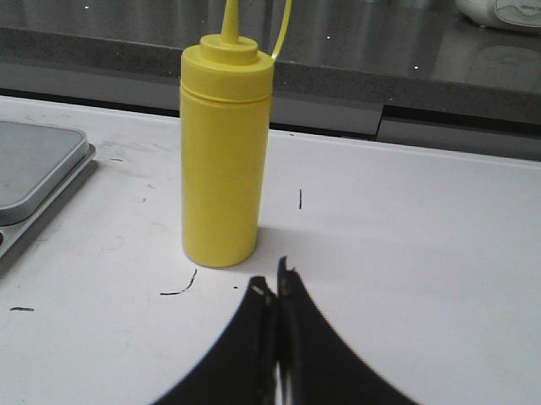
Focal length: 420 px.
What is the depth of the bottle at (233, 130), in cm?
28.6
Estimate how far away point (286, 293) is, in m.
0.099
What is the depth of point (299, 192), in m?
0.451
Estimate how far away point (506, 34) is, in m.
0.850
